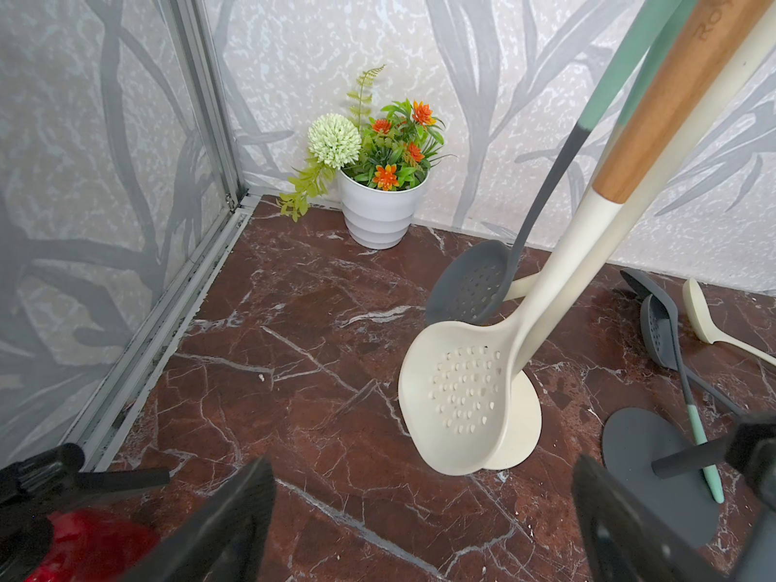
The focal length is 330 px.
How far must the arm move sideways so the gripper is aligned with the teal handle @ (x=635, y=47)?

9.0 centimetres to the right, roughly.

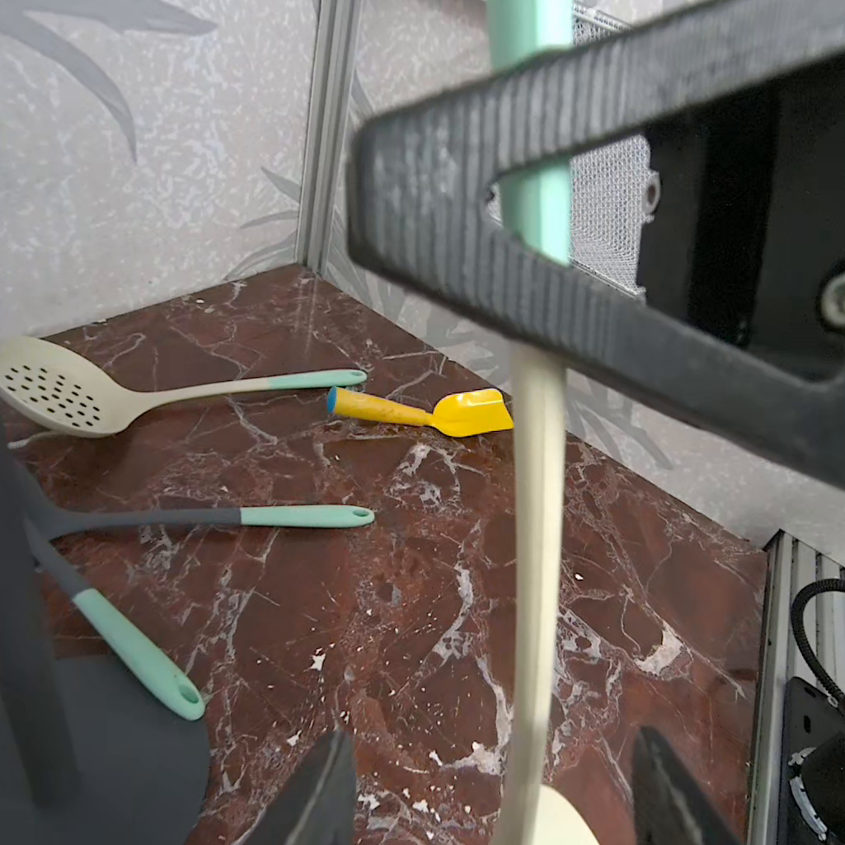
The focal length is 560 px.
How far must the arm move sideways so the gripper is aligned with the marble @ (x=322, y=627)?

12.7 centimetres to the left, roughly.

